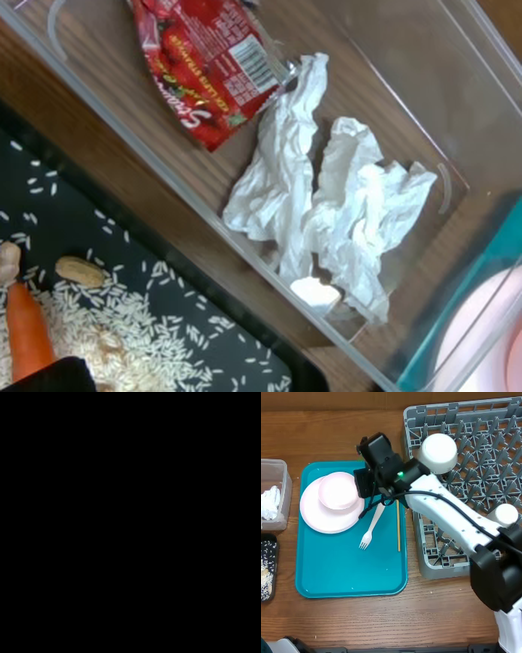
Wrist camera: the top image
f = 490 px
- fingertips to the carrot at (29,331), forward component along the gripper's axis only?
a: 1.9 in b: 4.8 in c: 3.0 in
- b
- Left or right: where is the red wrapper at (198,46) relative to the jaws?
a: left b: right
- a
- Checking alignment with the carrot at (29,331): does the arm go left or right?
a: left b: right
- a
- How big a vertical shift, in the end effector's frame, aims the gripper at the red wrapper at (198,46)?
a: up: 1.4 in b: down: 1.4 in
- a
